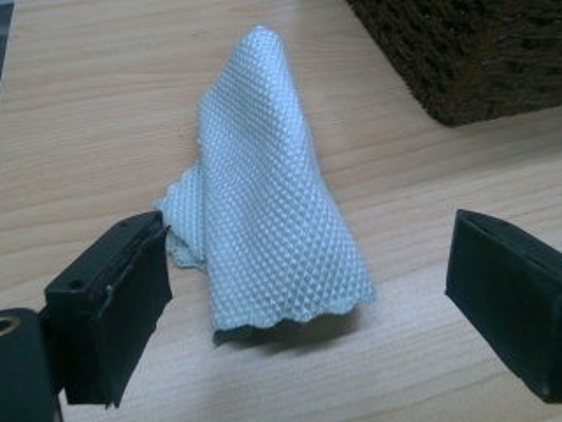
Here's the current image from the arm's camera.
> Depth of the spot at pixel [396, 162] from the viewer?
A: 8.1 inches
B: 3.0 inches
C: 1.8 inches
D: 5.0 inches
A
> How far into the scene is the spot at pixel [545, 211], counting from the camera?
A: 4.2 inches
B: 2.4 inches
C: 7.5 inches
C
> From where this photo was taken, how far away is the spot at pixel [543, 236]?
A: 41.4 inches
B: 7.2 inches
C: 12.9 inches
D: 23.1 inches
B
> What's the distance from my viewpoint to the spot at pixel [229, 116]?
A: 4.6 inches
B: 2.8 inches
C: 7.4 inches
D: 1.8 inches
C
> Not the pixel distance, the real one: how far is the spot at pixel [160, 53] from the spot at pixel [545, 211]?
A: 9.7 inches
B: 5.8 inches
A
